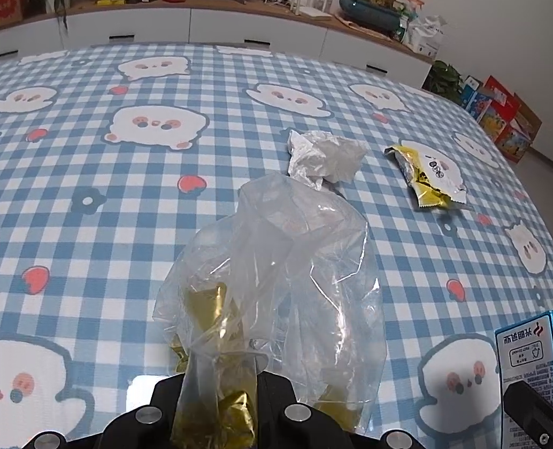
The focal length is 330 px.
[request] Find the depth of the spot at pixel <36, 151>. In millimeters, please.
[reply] ~255 millimeters
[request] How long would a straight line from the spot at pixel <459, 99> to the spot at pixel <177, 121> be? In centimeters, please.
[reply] ~184.5 centimeters
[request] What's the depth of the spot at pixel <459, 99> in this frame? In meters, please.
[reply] ~1.598 meters
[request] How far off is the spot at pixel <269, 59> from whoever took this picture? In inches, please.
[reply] ~19.1 inches
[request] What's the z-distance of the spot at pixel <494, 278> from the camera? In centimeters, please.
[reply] ~29.5 centimeters
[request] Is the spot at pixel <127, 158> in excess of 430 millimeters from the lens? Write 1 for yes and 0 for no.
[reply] 0
